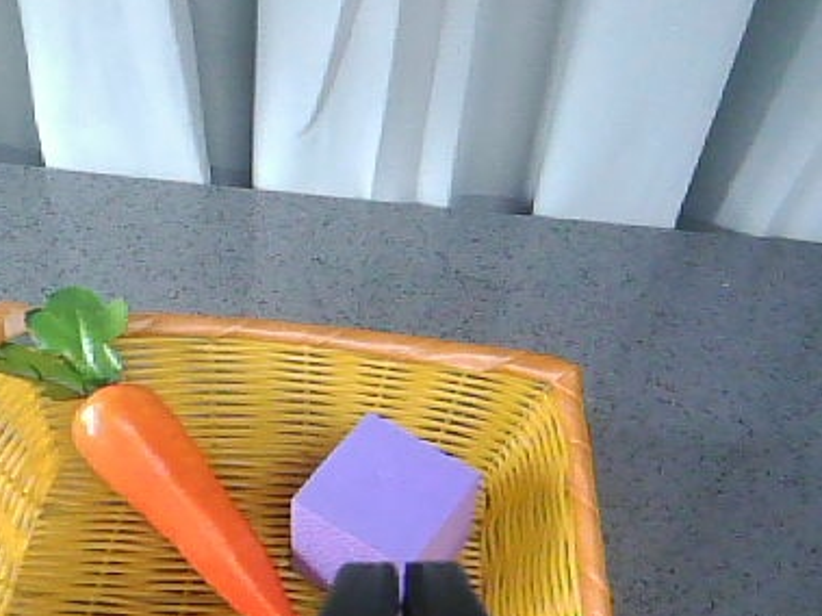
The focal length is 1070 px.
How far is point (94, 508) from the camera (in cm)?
50.1
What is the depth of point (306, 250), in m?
0.647
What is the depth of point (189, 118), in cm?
63.5
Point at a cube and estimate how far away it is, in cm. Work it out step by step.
Location: (389, 497)
Endpoints: (310, 476), (453, 558)
Span in pixels = √((453 − 310)² + (558 − 476)²) = 165 px
Physical span ≈ 7.6 cm
Distance from the camera = focal length × physical span / span in pixels = 1070 × 7.6 / 165 = 49.3 cm
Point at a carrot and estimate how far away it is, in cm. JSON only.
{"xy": [137, 447], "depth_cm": 46.4}
